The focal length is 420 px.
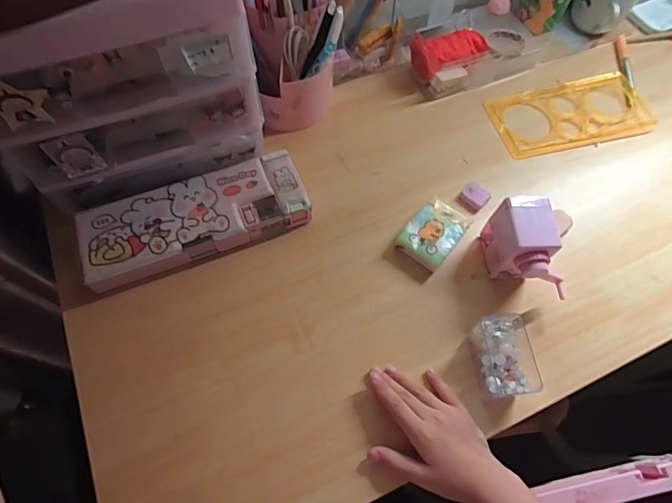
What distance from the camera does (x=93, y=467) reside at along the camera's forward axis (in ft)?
1.21

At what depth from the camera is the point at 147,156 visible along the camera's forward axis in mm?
436

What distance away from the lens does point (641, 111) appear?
1.857 ft

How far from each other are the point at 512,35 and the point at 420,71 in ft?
0.46

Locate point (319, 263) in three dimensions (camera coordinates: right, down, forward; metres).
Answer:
(-0.018, 0.013, 0.462)

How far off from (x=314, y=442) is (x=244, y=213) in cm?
23.9

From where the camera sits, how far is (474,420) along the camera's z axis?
0.40 metres

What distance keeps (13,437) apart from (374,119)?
1.08 meters

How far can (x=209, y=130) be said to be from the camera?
17.09 inches

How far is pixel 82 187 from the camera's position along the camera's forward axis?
16.84 inches

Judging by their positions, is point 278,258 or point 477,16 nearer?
point 278,258

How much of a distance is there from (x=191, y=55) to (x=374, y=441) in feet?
1.24

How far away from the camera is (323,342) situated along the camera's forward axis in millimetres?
424

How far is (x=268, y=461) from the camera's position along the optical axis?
1.243ft

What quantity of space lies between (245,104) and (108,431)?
33.6 centimetres

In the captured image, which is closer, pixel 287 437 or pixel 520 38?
pixel 287 437

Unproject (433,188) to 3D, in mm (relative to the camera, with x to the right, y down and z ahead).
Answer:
(118, -76, 511)

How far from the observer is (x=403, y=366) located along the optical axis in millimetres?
420

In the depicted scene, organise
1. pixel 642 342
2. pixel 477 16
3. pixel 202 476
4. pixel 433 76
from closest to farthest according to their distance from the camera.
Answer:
1. pixel 202 476
2. pixel 642 342
3. pixel 433 76
4. pixel 477 16

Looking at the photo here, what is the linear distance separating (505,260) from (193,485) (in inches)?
14.14

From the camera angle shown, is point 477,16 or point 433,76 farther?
point 477,16

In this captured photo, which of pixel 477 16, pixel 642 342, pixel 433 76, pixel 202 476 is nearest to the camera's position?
pixel 202 476

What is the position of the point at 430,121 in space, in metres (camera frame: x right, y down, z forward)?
(0.125, -0.174, 0.561)
